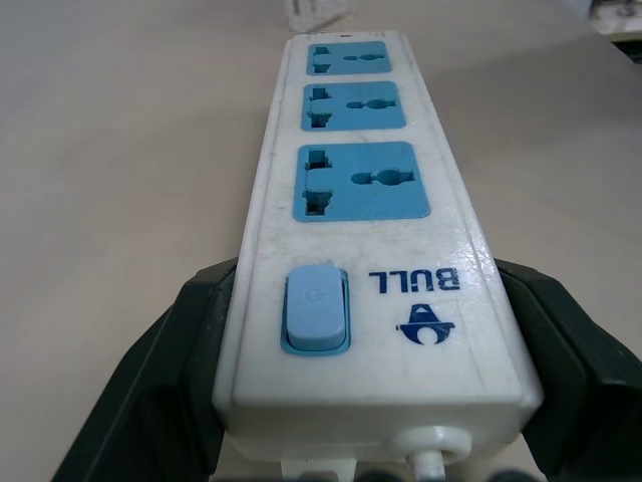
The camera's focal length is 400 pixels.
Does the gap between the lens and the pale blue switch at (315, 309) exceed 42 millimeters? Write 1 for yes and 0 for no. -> 1
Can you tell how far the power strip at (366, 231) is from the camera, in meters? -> Its depth is about 0.088 meters.
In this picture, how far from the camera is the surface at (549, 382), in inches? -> About 2.5 inches from the camera.
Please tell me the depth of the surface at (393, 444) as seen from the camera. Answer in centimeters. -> Looks like 7.0 centimeters.
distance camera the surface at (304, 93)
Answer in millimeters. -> Approximately 137 millimeters.
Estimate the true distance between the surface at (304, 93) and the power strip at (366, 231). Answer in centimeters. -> Looks like 7.1 centimeters.
